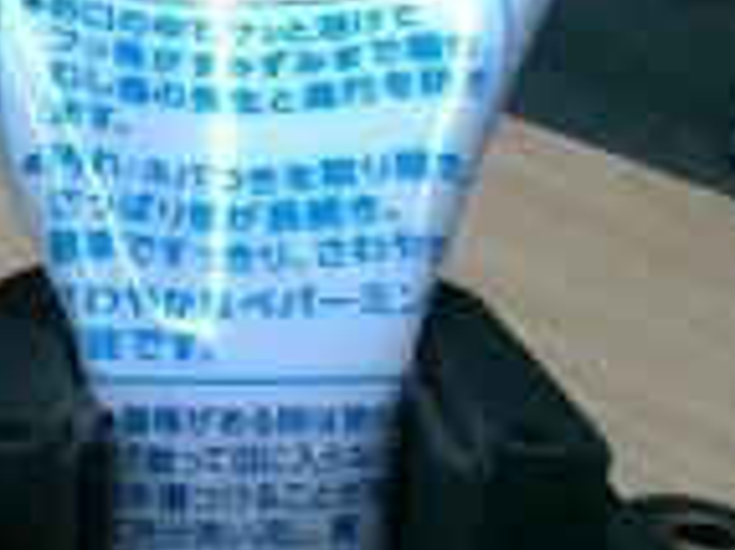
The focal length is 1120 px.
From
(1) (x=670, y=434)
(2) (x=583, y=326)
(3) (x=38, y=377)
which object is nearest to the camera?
(3) (x=38, y=377)

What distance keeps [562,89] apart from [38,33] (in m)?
1.407

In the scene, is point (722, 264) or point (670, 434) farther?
point (722, 264)

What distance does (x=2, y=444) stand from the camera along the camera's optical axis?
7.1 cm

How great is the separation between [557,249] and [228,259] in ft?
1.021

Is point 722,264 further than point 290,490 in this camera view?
Yes

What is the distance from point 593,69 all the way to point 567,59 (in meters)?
0.035

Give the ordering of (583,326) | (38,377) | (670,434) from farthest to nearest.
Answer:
(583,326) > (670,434) > (38,377)

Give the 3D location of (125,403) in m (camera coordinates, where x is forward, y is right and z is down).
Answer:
(0.085, -0.019, 0.010)

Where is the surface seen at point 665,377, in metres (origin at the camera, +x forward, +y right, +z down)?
(0.357, 0.086, 0.031)

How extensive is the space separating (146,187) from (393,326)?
22 millimetres

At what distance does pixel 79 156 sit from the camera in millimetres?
85

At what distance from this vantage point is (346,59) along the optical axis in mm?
88

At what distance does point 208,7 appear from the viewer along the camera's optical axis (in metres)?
0.087

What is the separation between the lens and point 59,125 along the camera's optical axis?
0.085 metres

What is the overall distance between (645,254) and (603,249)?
1.3cm

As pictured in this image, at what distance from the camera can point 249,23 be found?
0.285 ft

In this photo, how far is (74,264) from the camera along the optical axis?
8.5 cm

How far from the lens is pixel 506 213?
0.399 metres

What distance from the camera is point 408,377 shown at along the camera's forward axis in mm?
92

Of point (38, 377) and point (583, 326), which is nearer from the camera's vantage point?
point (38, 377)

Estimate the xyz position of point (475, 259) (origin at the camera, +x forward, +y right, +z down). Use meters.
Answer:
(0.383, 0.033, -0.005)
